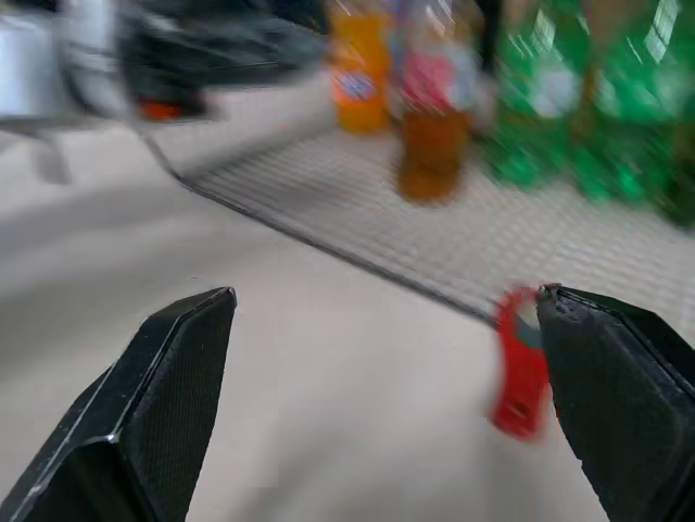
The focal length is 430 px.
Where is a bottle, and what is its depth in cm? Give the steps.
Position in the image: (440, 65)
Edge pixels: (403, 99), (473, 104)
Apparent span = √((473 − 403)² + (104 − 99)²) = 70 px
Physical span ≈ 4.8 cm
Depth = focal length × physical span ÷ apparent span = 430 × 4.8 ÷ 70 = 29.5 cm
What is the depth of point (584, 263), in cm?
26.8
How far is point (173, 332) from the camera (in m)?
0.072
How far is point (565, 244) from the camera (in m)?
0.288
